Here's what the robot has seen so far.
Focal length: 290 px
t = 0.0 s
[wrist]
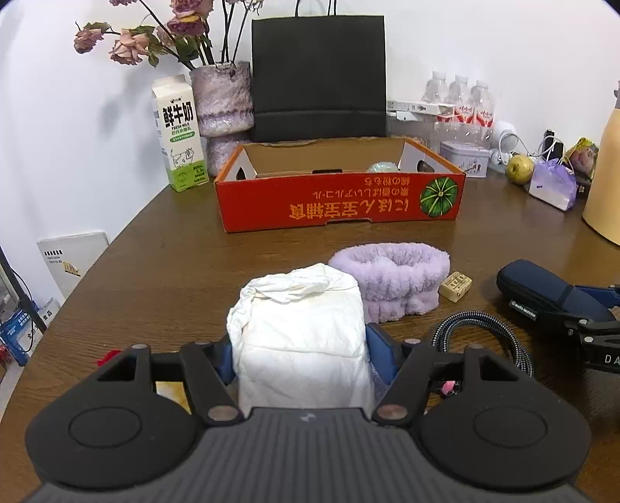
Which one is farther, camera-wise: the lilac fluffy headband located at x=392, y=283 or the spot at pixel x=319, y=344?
lilac fluffy headband located at x=392, y=283
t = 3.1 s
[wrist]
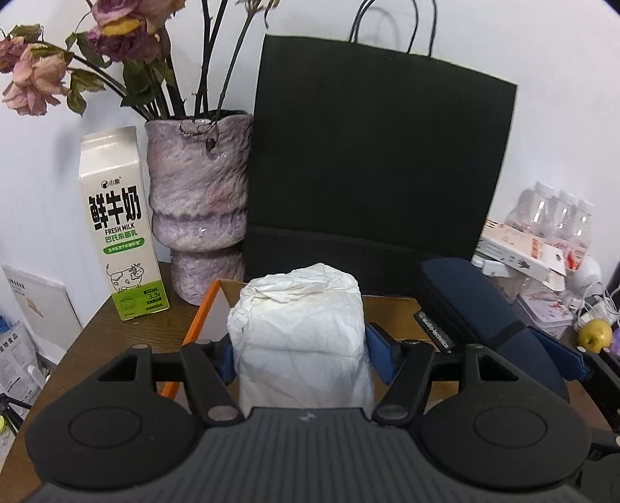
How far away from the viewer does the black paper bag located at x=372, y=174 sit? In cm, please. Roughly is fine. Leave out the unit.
26
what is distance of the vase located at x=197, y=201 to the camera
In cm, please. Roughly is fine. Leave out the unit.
28
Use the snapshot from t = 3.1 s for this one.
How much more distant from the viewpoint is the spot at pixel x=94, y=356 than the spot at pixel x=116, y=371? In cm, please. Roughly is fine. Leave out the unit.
19
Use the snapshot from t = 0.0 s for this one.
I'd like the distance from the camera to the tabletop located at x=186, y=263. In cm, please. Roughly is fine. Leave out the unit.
32
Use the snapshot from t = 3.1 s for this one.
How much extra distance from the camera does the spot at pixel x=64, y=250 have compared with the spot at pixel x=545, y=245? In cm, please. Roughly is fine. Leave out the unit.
20
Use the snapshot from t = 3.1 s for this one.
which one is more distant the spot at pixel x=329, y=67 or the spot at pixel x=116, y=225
spot at pixel x=116, y=225
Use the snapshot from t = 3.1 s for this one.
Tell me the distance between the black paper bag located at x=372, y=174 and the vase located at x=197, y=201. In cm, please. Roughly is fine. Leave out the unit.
17
